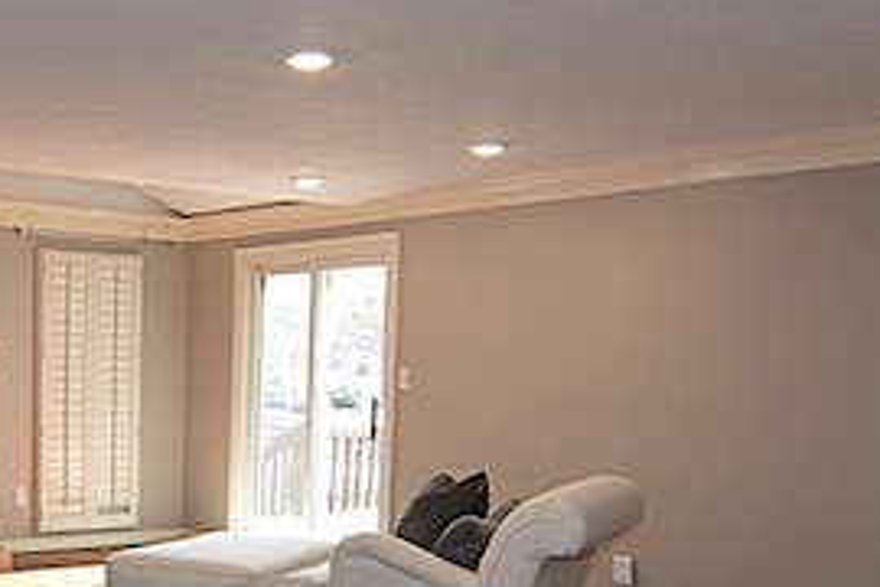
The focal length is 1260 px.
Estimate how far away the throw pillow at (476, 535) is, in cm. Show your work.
Edges: (515, 497), (466, 570)
Physical span ≈ 33.8 cm
Apparent span = √((515 − 466)² + (570 − 497)²) = 88 px
Distance = focal length × physical span ÷ apparent span = 1260 × 33.8 ÷ 88 = 484.0 cm
